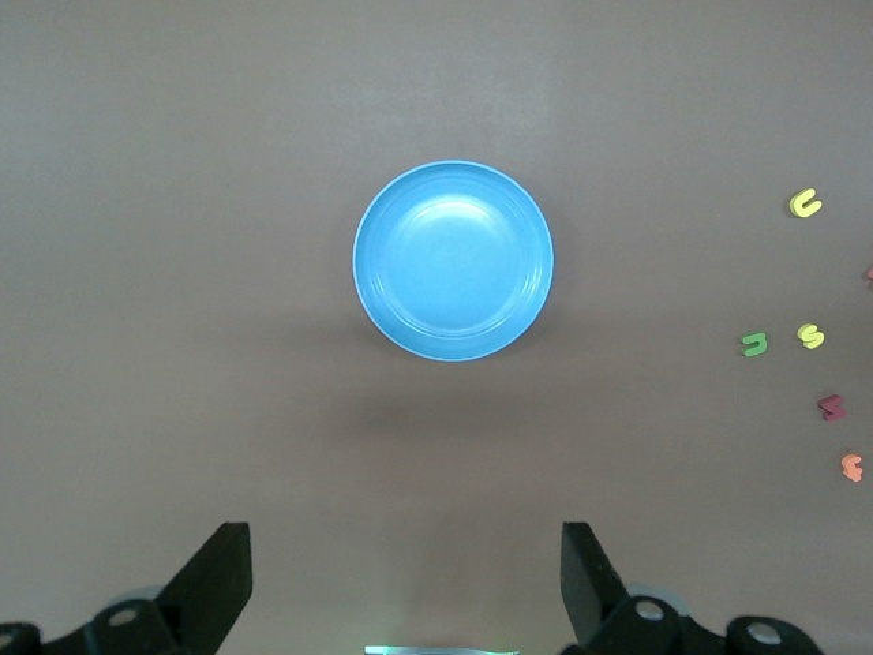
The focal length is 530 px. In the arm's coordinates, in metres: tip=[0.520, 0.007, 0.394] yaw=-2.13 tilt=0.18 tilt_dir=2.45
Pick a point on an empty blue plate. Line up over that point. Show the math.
Empty blue plate: pixel (456, 261)
Where the gripper would land: (438, 294)
Offset right in the picture: about 0.018 m
Offset up in the picture: about 0.033 m
Picture right, in the arm's axes = (cos(yaw), sin(yaw)) = (cos(-2.13), sin(-2.13)) = (-0.531, -0.848)
Picture up, in the arm's axes = (-sin(yaw), cos(yaw)) = (0.848, -0.531)
Move = offset right * picture right + offset up * picture up = 0.018 * (-0.531, -0.848) + 0.033 * (0.848, -0.531) = (0.018, -0.033) m
New position = tip + move = (0.520, 0.007) + (0.018, -0.033) = (0.538, -0.026) m
Distance to move = sqrt(0.018^2 + (-0.033)^2) = 0.038 m
Already lined up (within 0.02 m)? 0.038 >= 0.02, so no
